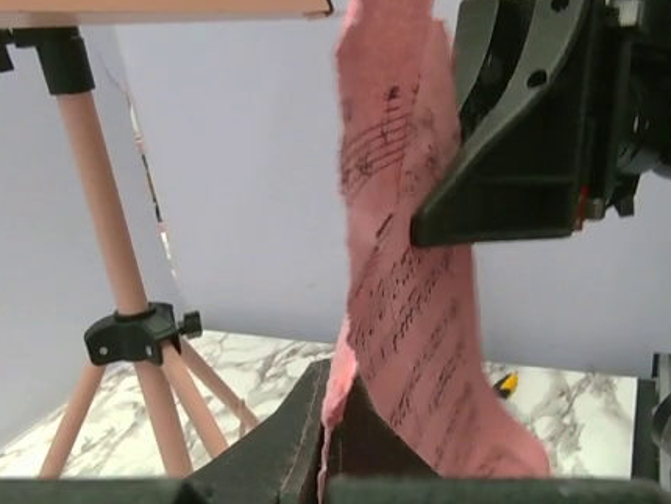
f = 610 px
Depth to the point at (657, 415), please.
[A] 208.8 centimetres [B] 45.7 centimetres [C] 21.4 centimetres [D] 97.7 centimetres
B

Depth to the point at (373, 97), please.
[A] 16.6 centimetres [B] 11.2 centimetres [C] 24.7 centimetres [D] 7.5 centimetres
A

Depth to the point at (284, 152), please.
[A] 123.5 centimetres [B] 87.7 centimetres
B

